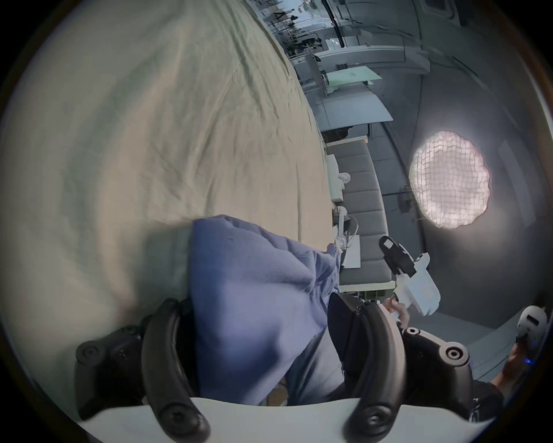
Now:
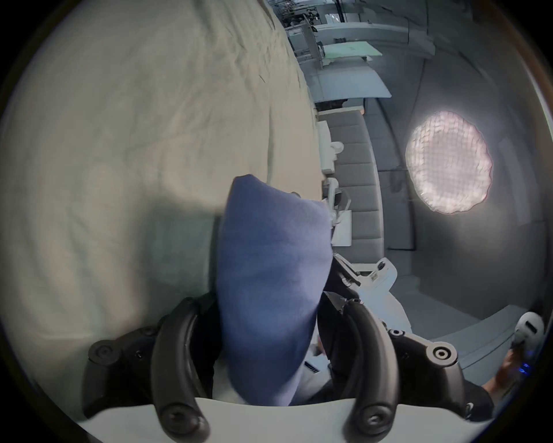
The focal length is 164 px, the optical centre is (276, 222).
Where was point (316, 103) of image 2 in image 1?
[323, 132]
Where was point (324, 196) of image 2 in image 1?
[335, 223]
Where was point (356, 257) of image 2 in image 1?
[366, 277]
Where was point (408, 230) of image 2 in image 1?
[419, 249]
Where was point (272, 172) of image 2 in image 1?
[301, 216]
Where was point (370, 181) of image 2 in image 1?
[376, 207]
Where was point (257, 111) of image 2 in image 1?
[291, 173]
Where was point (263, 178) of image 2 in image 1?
[295, 221]
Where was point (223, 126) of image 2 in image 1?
[279, 192]
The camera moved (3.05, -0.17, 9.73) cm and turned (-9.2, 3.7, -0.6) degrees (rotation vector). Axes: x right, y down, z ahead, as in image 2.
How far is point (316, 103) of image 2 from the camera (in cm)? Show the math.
In image 1: (323, 132)
Lens distortion: too large to triangulate
Depth by eye ≈ 231.4 cm
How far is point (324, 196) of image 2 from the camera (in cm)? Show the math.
In image 1: (335, 223)
Lens distortion: small
Corrected for the turn = (335, 223) rotated by (9.2, -3.7, 0.6) degrees = (324, 197)
Disparity in y = 197 − 196 = 1 px, too small to triangulate
Depth by eye ≈ 81.9 cm
